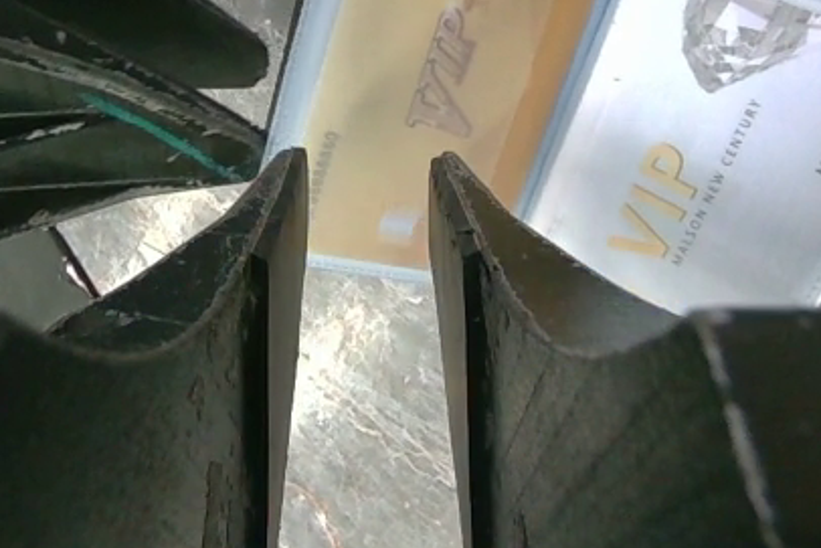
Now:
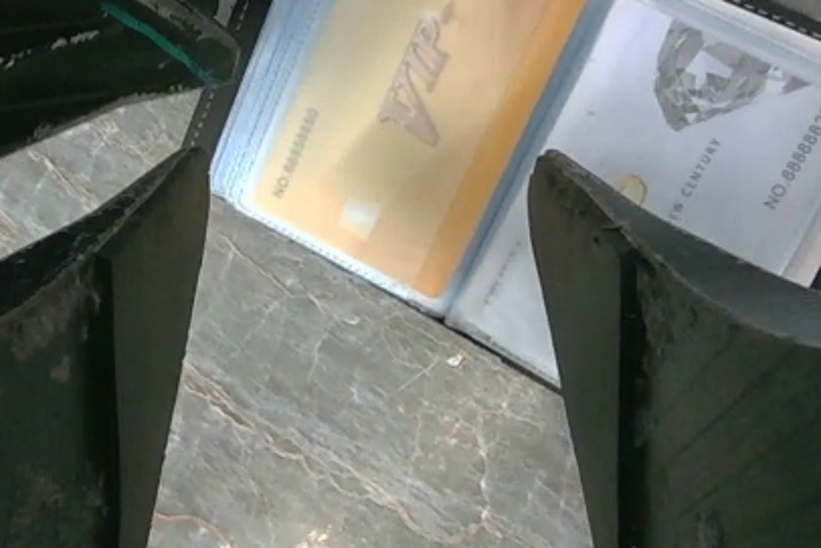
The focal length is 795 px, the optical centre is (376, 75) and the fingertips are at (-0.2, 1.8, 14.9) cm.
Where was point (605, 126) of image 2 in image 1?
[633, 93]
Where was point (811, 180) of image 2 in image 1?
out of view
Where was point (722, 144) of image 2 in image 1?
[762, 105]
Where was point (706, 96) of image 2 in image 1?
[740, 52]
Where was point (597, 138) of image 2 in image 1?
[625, 107]
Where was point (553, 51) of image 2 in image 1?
[575, 22]
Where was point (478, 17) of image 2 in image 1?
out of view
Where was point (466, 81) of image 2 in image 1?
[492, 68]
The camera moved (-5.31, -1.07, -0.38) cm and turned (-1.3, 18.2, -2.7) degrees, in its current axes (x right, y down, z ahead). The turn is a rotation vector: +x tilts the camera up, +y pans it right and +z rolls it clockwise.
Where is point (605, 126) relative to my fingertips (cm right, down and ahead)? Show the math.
Match in image 1: (633, 93)
Lens distortion: small
Without the rotation = (633, 93) rotated by (1.3, -18.2, 2.7) degrees = (371, 80)
Parallax in x = 371 - 605 = -234 px
Pixels from centre = 371 - 376 = -5 px
Depth = (focal length * move right - pixels from centre * move ahead) / parallax = (795 * (-5.31) - (-5) * (-0.38)) / (-234) = (-4221.45 - 1.9) / (-234) = -4223.35 / (-234) = 18.0 cm
Right of the camera = (x - centre x) * depth / focal length = (605 - 376) * 18.0 / 795 = 5.2 cm
Down from the camera = (y - centre y) * depth / focal length = (126 - 75) * 18.0 / 795 = 1.2 cm
From the fingertips = (right, down, depth) - fingertips = (5.2, 1.2, 18.0) - (-0.2, 1.8, 14.9) = (5.4, -0.6, 3.1) cm
If I closed now, would that point be between the fingertips? no
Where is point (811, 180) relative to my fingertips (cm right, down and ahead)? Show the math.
Match in image 1: out of view, so can't triangulate
Estimated depth: about 16.9 cm
Right of the camera = (x - centre x) * depth / focal length = (811 - 376) * 16.9 / 795 = 9.2 cm
Down from the camera = (y - centre y) * depth / focal length = (180 - 75) * 16.9 / 795 = 2.2 cm
From the fingertips = (right, down, depth) - fingertips = (9.2, 2.2, 16.9) - (-0.2, 1.8, 14.9) = (9.4, 0.4, 2.0) cm
If I closed now, would that point be between the fingertips? no
